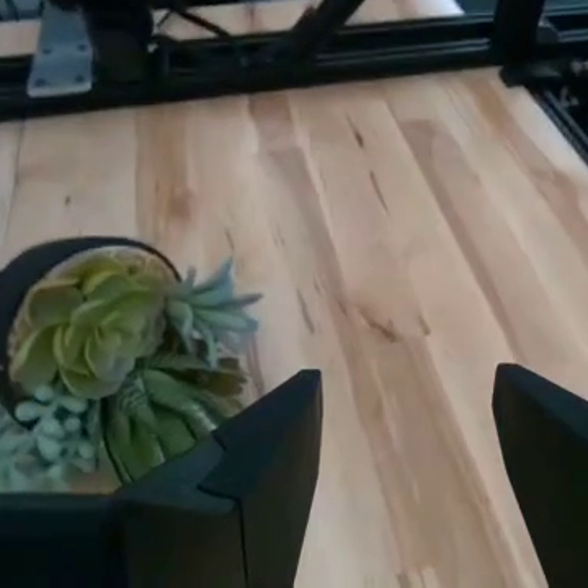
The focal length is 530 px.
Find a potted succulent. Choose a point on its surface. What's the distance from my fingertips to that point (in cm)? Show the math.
Where the fingertips would meet: pixel (415, 392), depth ≈ 11.0 cm
Potted succulent: pixel (110, 334), depth ≈ 23.6 cm
Ahead = object depth - fingertip depth = 23.6 - 11.0 = 12.6 cm
Right of the fingertips ≈ -12.5 cm
Down from the fingertips ≈ -0.4 cm
Total distance = sqrt(ahead^2 + right^2 + down^2) = sqrt(12.6^2 + (-12.5)^2 + (-0.4)^2) = 17.8 cm
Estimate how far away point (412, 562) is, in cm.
25.4
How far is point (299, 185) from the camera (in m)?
0.416
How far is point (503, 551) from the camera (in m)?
0.259
